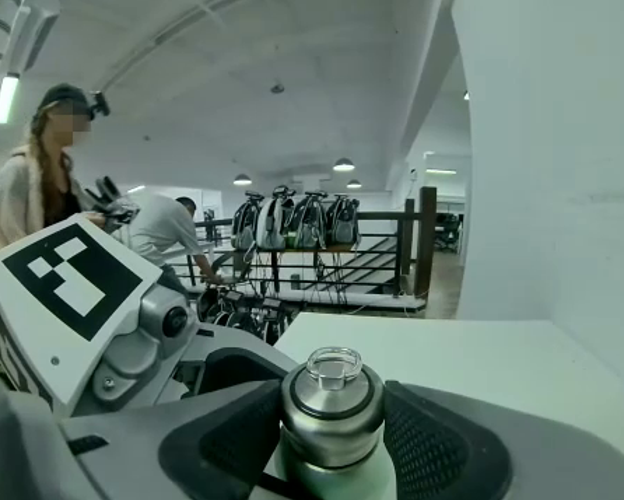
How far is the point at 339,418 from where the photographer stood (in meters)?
0.069

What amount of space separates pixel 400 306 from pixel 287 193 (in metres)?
1.555

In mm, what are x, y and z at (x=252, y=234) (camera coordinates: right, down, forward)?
(-484, -130, 1718)

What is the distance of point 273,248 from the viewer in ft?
5.466

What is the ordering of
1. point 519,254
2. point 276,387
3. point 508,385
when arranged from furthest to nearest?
point 519,254, point 508,385, point 276,387

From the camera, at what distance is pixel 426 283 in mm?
2016

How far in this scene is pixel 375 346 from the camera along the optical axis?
0.324 metres

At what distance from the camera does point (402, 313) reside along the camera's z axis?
1.999 metres

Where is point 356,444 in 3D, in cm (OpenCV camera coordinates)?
(1.8, 8.3, 6.7)

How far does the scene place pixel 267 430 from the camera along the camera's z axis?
7.4 cm

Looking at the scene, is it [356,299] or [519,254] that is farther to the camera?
[356,299]

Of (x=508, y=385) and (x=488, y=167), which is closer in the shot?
(x=508, y=385)

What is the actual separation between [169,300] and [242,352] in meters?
0.063

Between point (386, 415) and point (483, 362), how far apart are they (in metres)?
0.305

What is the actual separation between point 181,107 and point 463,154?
572.8cm

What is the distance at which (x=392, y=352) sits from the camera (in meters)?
0.307

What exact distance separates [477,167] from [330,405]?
1038 millimetres

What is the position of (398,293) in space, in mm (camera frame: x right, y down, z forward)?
(950, 467, 2182)

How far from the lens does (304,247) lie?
1604 mm

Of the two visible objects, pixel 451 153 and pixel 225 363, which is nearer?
pixel 225 363

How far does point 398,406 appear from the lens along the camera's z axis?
0.069m

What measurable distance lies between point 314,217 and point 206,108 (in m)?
4.130

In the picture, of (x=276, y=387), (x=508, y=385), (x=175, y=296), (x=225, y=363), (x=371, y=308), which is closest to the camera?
(x=276, y=387)
